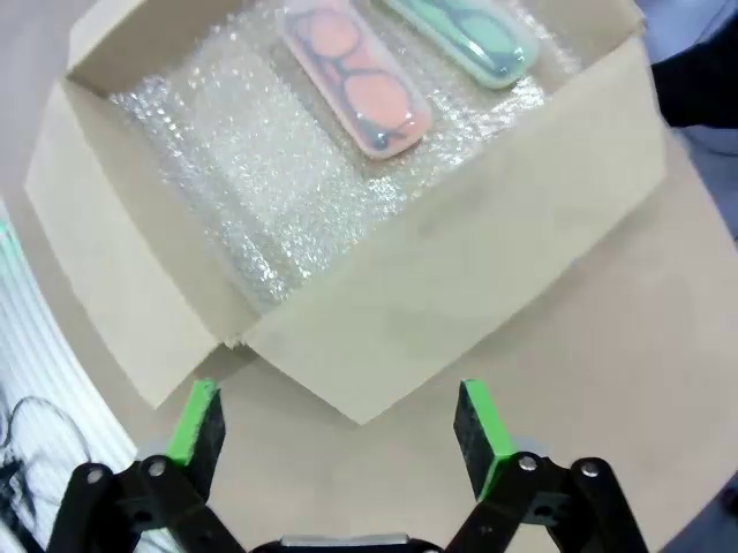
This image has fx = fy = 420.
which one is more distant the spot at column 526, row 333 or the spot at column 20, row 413 spot at column 20, row 413
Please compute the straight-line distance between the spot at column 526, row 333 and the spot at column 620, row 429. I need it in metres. 0.139
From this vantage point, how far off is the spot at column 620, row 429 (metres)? 0.317
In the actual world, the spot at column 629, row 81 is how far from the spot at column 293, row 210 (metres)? 0.269
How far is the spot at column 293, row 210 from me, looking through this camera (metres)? 0.317
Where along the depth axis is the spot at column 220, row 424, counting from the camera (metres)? 0.132
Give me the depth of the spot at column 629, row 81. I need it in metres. 0.224
